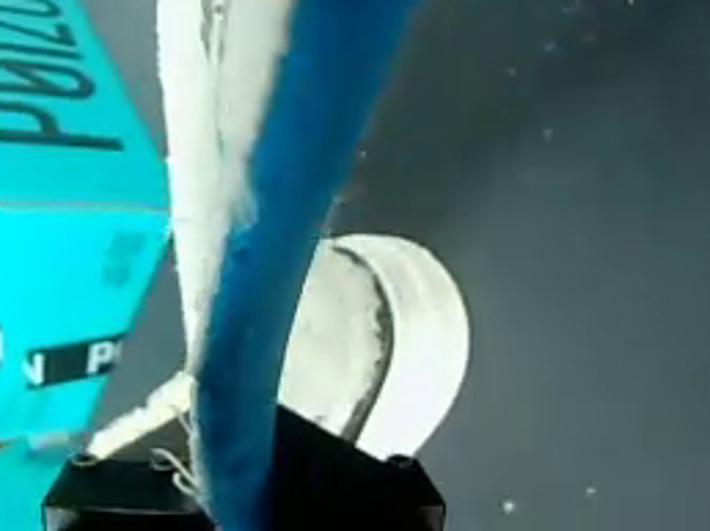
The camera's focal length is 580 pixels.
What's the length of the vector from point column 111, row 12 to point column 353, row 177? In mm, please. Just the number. 314
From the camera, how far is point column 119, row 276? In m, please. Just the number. 0.355
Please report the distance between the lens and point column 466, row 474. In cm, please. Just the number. 21.5
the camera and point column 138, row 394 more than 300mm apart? yes
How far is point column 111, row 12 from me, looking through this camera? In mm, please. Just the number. 421
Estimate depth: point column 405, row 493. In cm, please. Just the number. 8.8
